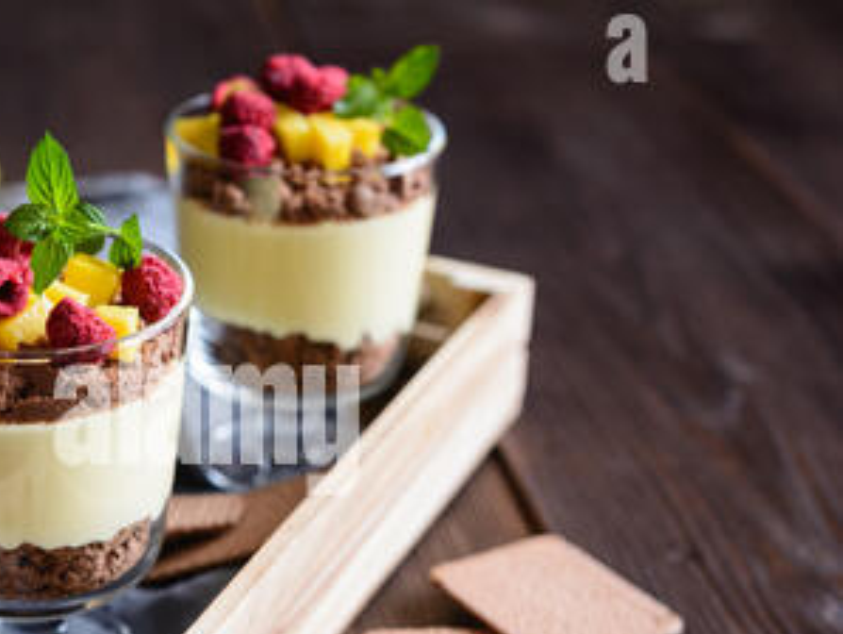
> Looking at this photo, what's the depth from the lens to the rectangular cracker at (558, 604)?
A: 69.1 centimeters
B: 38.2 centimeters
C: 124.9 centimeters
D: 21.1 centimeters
A: 69.1 centimeters
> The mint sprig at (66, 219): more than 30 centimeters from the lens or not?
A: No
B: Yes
B: Yes
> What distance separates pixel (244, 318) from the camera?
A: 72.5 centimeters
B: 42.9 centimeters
A: 72.5 centimeters
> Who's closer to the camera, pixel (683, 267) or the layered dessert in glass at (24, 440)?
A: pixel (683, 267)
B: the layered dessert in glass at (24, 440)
B: the layered dessert in glass at (24, 440)
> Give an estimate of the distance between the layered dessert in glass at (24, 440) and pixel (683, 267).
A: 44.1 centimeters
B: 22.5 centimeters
A: 44.1 centimeters
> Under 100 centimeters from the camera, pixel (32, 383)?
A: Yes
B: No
A: Yes
